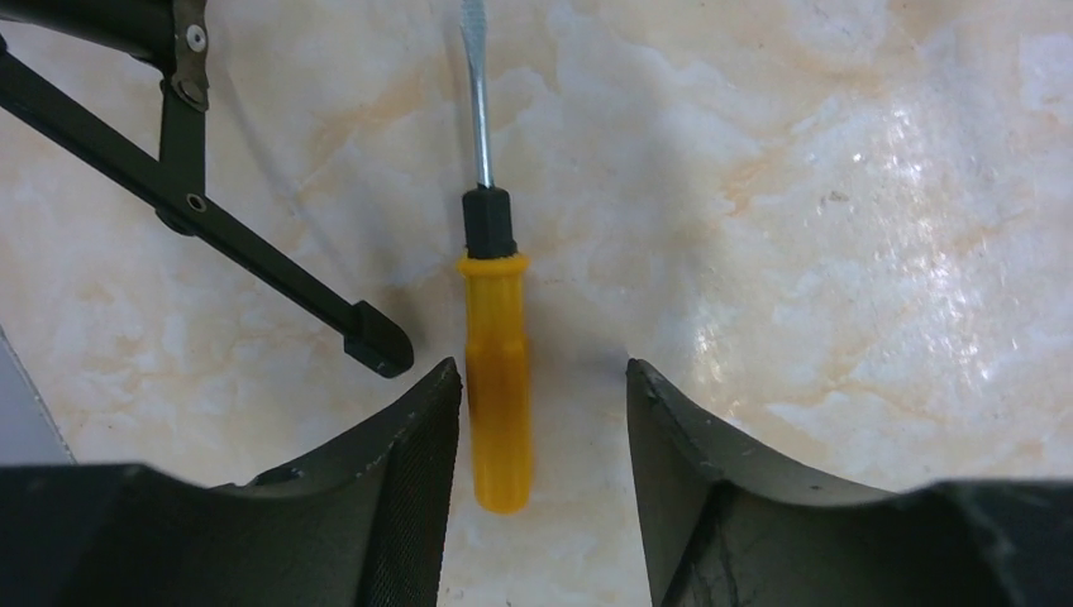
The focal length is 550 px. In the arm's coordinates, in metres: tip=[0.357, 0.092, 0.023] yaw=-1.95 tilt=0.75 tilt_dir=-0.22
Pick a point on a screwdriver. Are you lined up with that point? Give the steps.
Screwdriver: at (497, 367)
Spot straight below the gripper: (548, 368)
Gap right in the picture ≈ -0.010 m
Gap up in the picture ≈ 0.004 m
Picture right, in the arm's axes = (cos(yaw), sin(yaw)) = (cos(-1.95), sin(-1.95)) = (-0.370, -0.929)
Picture up, in the arm's axes = (-sin(yaw), cos(yaw)) = (0.929, -0.370)
Move = gap right × picture right + gap up × picture up = -0.010 × (-0.370, -0.929) + 0.004 × (0.929, -0.370) = (0.007, 0.008) m
Goal = tip + move = (0.357, 0.092) + (0.007, 0.008) = (0.364, 0.100) m
Distance to move = √(0.007² + 0.008²) = 0.011 m
Lined up (within 0.02 m)? 0.011 < 0.02, so yes
